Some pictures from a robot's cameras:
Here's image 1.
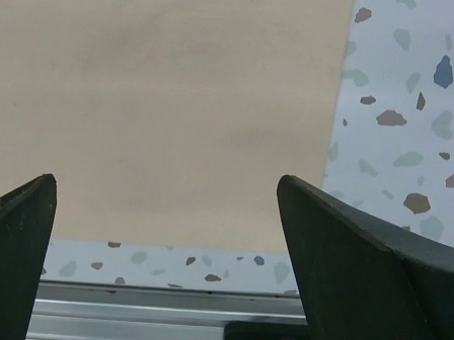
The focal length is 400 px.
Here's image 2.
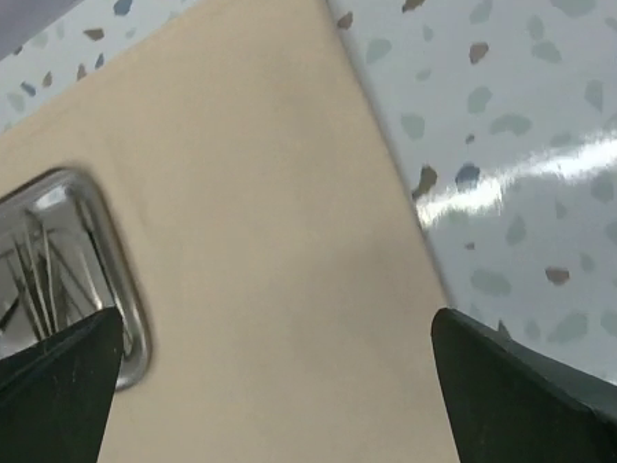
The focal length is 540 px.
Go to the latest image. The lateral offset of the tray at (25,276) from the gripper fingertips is 0.196 m left.
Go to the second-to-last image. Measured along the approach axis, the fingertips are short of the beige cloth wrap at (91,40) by 0.141 m.
